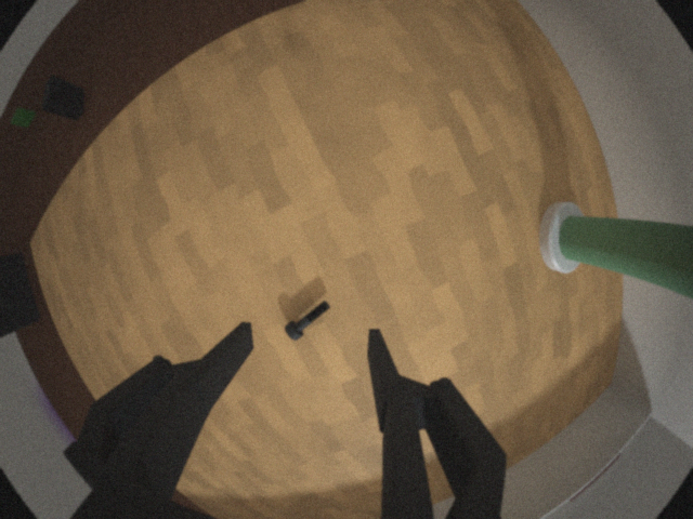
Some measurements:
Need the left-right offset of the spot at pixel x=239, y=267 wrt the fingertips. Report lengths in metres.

Roughly 0.087 m to the left.

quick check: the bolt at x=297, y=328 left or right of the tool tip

It's left for the bolt at x=297, y=328.

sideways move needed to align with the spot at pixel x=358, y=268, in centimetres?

3.2 cm to the right, more or less.

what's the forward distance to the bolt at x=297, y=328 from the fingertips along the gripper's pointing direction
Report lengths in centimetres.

Approximately 10.7 cm.

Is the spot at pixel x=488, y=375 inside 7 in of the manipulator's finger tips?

no

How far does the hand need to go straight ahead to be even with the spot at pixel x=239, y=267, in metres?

0.119 m in the pointing direction.

